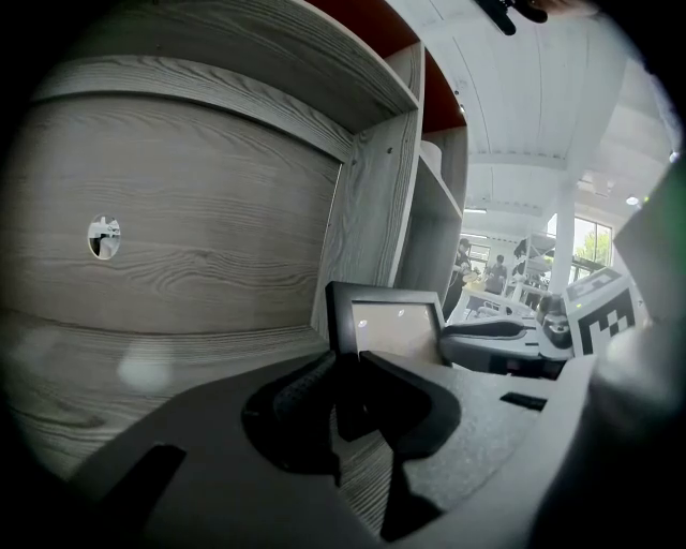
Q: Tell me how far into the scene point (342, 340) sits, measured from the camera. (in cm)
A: Around 10.6 cm.
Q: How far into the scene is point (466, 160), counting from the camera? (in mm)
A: Depth: 290 mm.
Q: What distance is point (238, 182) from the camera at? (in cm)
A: Around 15.8 cm.
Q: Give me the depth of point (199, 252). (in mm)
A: 150 mm, roughly.
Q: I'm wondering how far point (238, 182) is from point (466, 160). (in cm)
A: It's about 47.7 cm.
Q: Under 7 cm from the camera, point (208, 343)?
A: no
